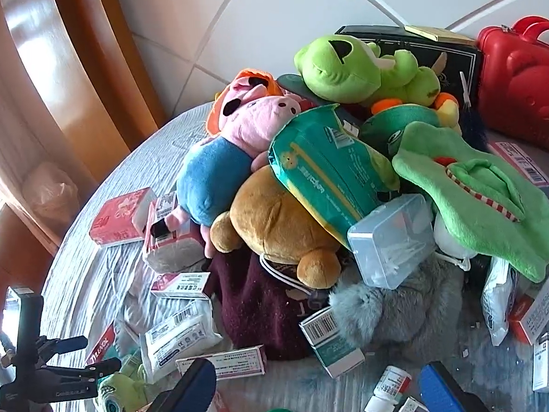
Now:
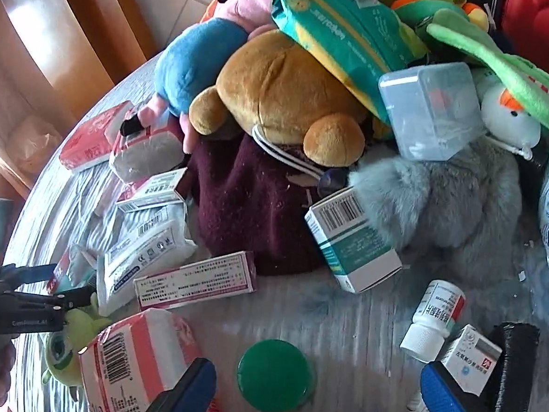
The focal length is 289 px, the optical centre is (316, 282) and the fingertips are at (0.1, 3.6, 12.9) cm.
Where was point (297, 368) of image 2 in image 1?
out of view
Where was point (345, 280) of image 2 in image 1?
[326, 369]
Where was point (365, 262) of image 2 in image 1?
[339, 358]
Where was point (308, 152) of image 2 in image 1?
[300, 279]
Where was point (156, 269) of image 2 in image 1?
[192, 352]
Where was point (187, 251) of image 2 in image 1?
[215, 340]
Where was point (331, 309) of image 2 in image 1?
[318, 384]
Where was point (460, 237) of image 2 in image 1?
[407, 336]
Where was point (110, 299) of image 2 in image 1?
[155, 372]
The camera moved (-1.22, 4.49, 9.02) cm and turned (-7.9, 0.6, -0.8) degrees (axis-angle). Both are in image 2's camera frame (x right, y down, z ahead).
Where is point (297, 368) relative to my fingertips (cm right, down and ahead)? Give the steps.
In image 1: out of view, so can't triangulate
Depth ≈ 15.1 cm
Right of the camera = (x - centre x) * depth / focal length = (297 - 316) * 15.1 / 289 = -1.0 cm
Down from the camera = (y - centre y) * depth / focal length = (368 - 282) * 15.1 / 289 = 4.5 cm
From the fingertips = (right, down, depth) - fingertips = (-1.0, 4.5, 15.1) - (0.1, 3.6, 12.9) = (-1.1, 0.9, 2.2) cm
If I closed now, would that point be between the fingertips? no
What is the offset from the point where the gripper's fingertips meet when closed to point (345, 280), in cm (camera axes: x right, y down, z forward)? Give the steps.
In image 1: (326, 369)
Lens distortion: too large to triangulate
Depth ≈ 17.1 cm
Right of the camera = (x - centre x) * depth / focal length = (345 - 316) * 17.1 / 289 = 1.7 cm
Down from the camera = (y - centre y) * depth / focal length = (280 - 282) * 17.1 / 289 = -0.1 cm
From the fingertips = (right, down, depth) - fingertips = (1.7, -0.1, 17.1) - (0.1, 3.6, 12.9) = (1.6, -3.7, 4.2) cm
If I closed now, would that point be between the fingertips? no
